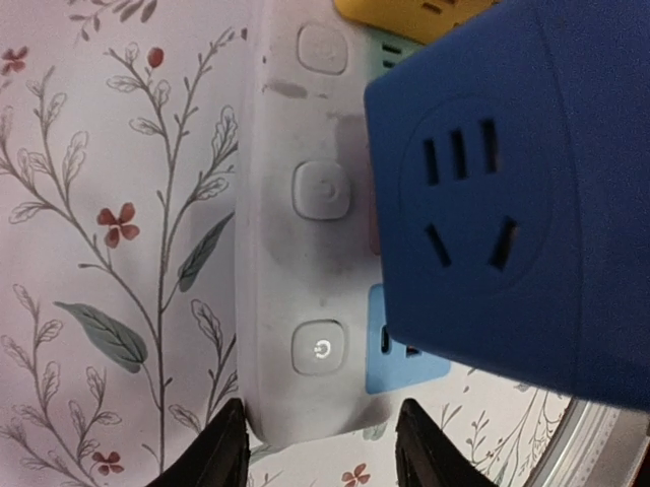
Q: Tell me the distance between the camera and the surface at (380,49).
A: 0.091 m.
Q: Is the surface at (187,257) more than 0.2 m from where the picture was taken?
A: No.
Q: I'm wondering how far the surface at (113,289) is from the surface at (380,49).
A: 0.110 m.
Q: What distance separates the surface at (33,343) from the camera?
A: 0.083 m.
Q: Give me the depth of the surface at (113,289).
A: 0.095 m.
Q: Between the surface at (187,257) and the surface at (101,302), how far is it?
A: 0.033 m.
